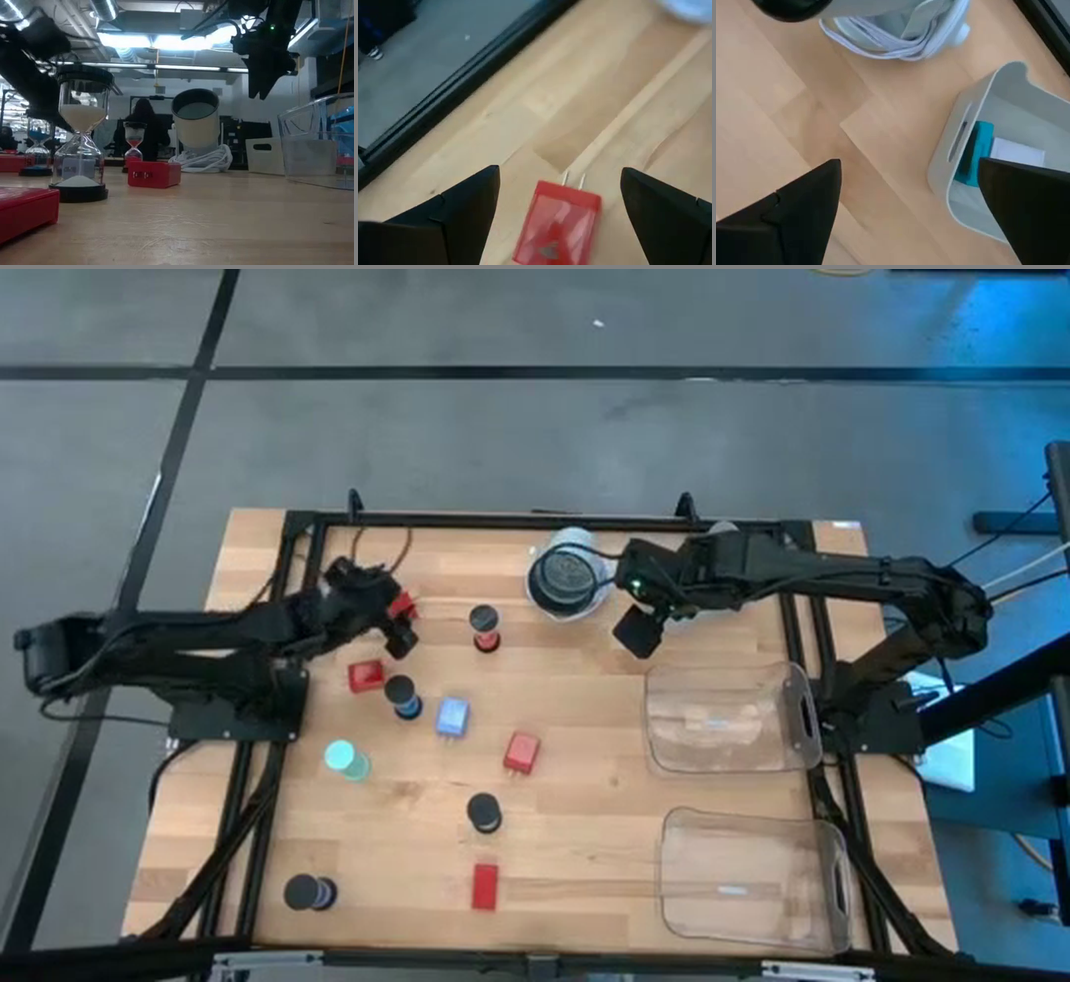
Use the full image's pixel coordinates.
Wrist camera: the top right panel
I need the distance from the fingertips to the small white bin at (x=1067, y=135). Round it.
I'd put it at 0.27 m.
